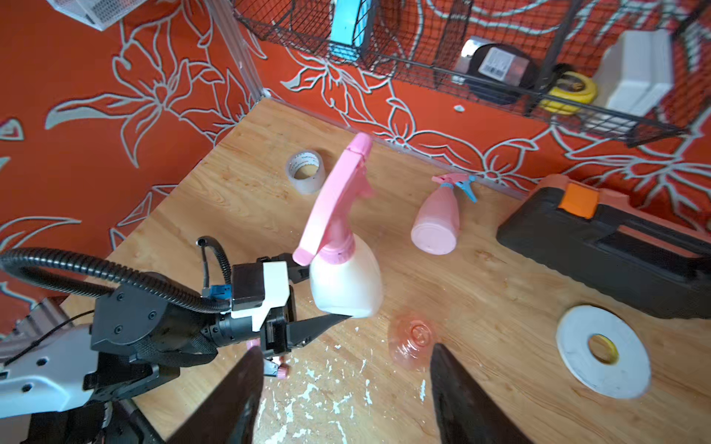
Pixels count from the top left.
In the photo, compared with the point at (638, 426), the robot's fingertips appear higher.
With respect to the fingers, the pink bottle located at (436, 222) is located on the right.
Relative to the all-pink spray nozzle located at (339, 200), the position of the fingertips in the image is lower.
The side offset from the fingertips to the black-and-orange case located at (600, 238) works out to 337 millimetres to the right.
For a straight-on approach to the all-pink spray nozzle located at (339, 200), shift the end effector 7 millimetres to the left and 27 millimetres up.
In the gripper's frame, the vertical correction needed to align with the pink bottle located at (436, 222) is 119 millimetres down.
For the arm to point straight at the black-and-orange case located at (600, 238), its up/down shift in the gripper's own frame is 85 millimetres down.
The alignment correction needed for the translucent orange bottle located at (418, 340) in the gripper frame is 124 millimetres to the right and 295 millimetres down.
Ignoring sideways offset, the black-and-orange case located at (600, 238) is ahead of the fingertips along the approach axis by 227 millimetres.
